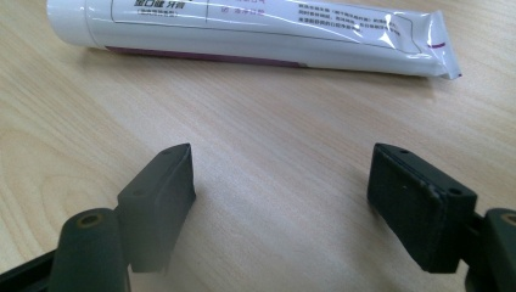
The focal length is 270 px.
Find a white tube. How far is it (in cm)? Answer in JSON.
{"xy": [244, 29], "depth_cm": 12.5}
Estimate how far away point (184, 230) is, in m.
0.10
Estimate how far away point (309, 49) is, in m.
0.13
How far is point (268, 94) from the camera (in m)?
0.13
